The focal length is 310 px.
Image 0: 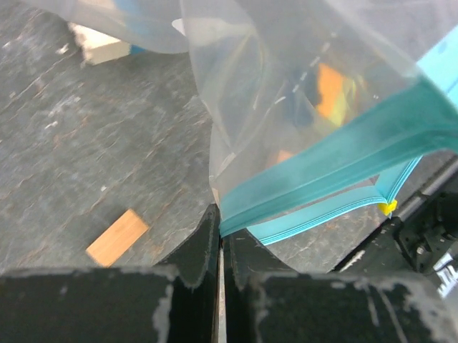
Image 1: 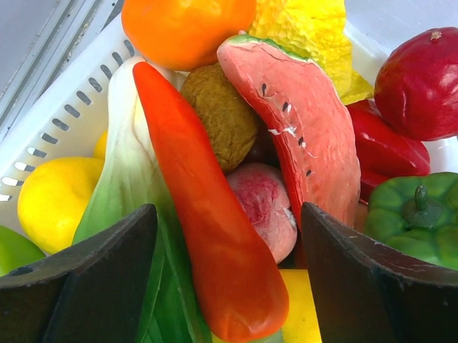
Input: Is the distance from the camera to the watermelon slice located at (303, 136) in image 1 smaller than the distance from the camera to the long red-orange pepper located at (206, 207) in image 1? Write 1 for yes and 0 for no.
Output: 0
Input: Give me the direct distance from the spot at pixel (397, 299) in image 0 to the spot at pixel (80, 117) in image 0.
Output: 31.4 cm
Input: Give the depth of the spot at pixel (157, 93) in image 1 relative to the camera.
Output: 14.7 cm
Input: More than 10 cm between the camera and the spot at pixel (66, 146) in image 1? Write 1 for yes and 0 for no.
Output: 1
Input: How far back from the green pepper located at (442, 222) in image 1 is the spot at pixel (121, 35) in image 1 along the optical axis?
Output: 4.8 cm
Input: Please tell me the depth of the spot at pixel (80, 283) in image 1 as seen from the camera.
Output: 7.3 cm
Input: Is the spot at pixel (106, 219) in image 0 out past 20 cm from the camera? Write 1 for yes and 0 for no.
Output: 1
